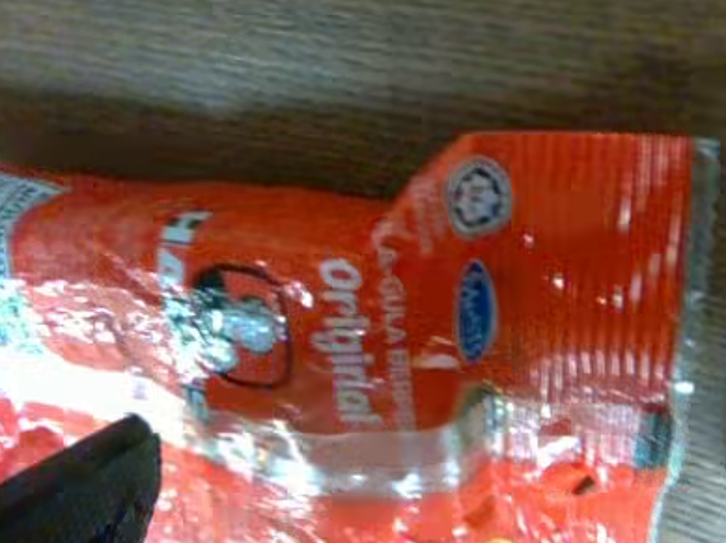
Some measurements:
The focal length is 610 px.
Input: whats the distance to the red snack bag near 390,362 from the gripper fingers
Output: Looks like 2.2 cm.
